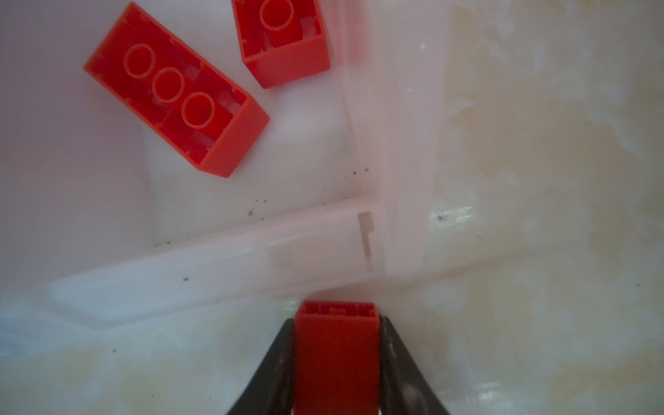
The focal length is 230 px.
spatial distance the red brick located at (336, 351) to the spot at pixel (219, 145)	8 centimetres.
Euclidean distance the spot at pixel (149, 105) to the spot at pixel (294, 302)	10 centimetres.
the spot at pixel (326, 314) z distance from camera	8 centimetres.
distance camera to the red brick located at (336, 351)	8 centimetres.
